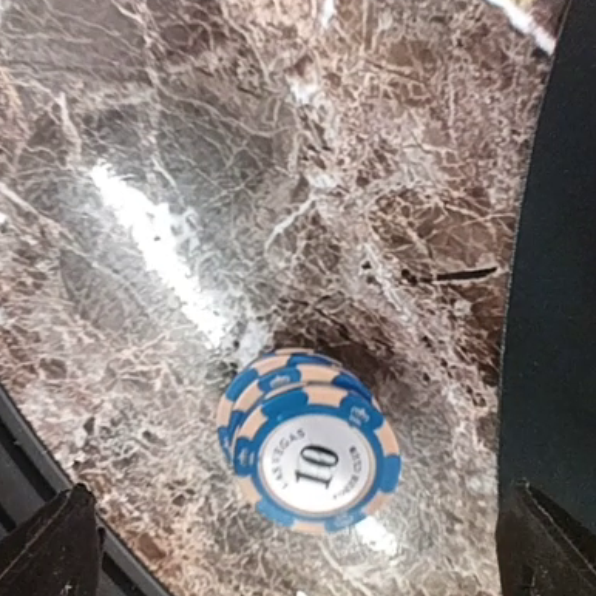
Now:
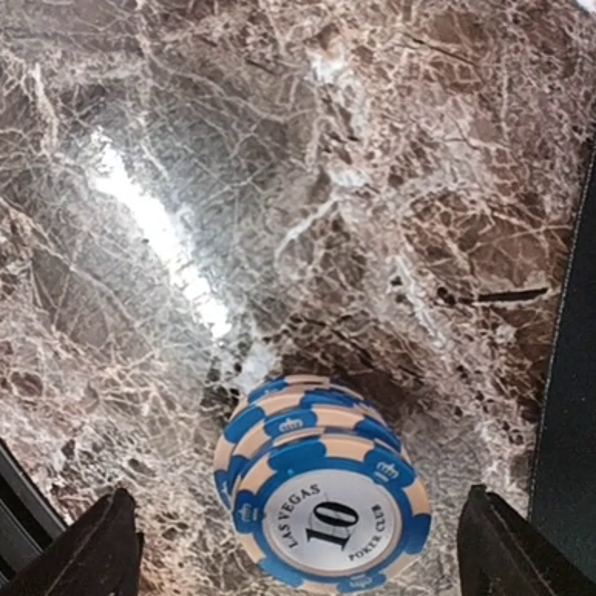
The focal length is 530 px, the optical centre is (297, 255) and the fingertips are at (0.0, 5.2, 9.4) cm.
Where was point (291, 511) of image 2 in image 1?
[282, 454]
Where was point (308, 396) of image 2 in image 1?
[293, 357]
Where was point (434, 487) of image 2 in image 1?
[410, 447]
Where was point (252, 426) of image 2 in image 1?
[248, 385]
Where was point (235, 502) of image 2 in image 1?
[234, 450]
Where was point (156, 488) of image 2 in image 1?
[167, 457]
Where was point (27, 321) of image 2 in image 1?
[54, 313]
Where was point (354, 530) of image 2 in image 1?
[335, 470]
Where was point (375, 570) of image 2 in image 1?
[356, 509]
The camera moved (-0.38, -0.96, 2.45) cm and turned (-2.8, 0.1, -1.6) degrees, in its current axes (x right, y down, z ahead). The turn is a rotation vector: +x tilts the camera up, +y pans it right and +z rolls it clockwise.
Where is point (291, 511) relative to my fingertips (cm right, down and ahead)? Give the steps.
Same point in image 1: (282, 454)
Lens distortion: too large to triangulate
Depth by eye ≈ 9.5 cm
Right of the camera ≈ -0.1 cm
Down from the camera ≈ 5.0 cm
Offset = (right, down, depth) - fingertips = (-0.1, 5.0, 9.5) - (0.0, 5.2, 9.4) = (-0.1, -0.2, 0.1) cm
Between the fingers? yes
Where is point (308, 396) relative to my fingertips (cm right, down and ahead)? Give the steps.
Same point in image 1: (293, 357)
Lens distortion: small
Corrected for the turn = (293, 357) rotated by (2.8, -0.1, 1.6) degrees = (290, 330)
Parallax in y = 330 - 396 = -66 px
Pixels from centre = 330 - 255 = 75 px
Depth = (focal length × move down - pixels from centre × move ahead) / parallax = (530 × (-0.96) - 75 × 2.45) / (-66) = (-508.8 - 183.75) / (-66) = -692.55 / (-66) = 10.5 cm
Right of the camera = (x - centre x) × depth / focal length = (308 - 297) × 10.5 / 530 = 0.2 cm
Down from the camera = (y - centre y) × depth / focal length = (396 - 255) × 10.5 / 530 = 2.8 cm
Offset = (right, down, depth) - fingertips = (0.2, 2.8, 10.5) - (0.0, 5.2, 9.4) = (0.2, -2.4, 1.1) cm
Between the fingers? no
